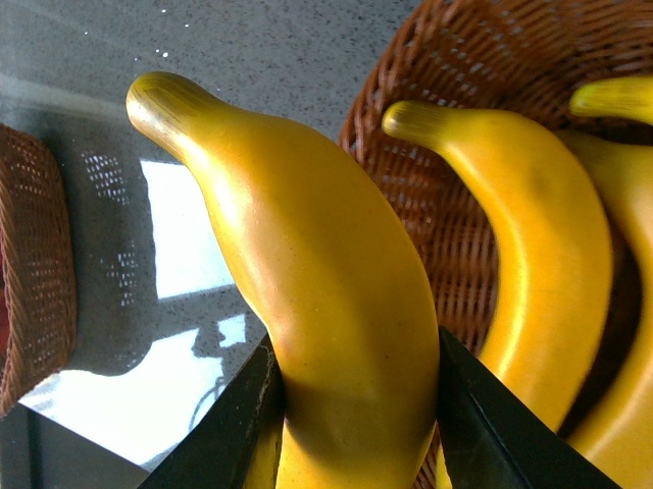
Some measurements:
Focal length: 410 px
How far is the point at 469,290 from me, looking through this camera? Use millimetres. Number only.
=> 212
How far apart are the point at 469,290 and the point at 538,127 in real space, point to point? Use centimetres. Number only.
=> 9.0
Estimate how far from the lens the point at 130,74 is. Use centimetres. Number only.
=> 36.4
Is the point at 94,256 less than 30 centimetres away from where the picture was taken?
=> no
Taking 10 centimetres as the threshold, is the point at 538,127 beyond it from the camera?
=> yes
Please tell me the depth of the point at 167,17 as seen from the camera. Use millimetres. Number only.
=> 333
